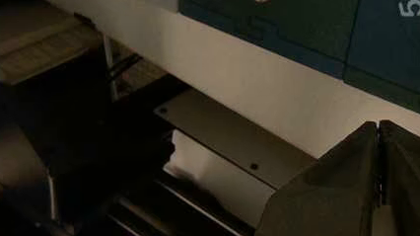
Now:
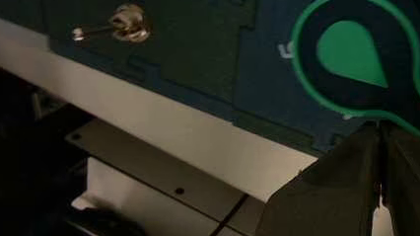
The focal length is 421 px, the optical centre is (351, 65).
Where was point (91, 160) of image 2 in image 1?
[176, 132]
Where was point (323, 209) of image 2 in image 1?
on the gripper
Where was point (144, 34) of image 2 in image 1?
out of view
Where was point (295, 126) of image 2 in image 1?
[405, 84]
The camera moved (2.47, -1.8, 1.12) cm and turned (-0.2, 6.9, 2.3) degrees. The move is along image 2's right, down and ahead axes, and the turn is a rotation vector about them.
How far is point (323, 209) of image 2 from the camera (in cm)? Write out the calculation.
Match in image 1: it moves with the camera, so can't triangulate
Depth by eye ≈ 7.9 cm
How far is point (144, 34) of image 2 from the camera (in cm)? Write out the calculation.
Match in image 1: out of view, so can't triangulate
Depth by eye ≈ 17.5 cm
